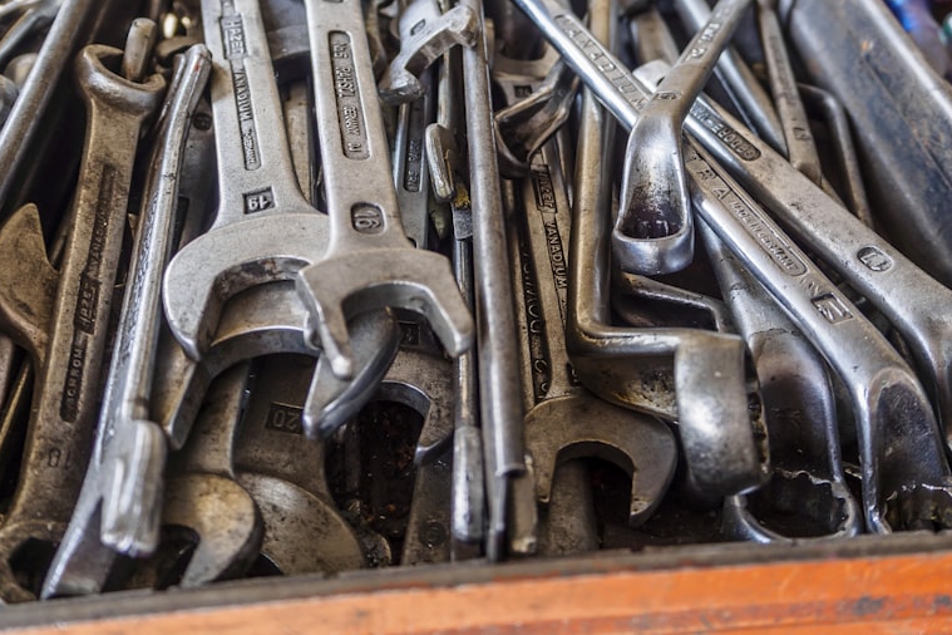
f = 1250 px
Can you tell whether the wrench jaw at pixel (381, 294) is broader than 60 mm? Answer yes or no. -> no
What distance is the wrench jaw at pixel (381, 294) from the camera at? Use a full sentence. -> The scene depth at the wrench jaw at pixel (381, 294) is 286 mm.
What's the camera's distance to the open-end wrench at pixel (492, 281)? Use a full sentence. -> From the lens, the open-end wrench at pixel (492, 281) is about 287 mm away.
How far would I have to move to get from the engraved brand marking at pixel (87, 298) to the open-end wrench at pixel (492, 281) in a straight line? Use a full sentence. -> From the engraved brand marking at pixel (87, 298) to the open-end wrench at pixel (492, 281) it is 105 mm.
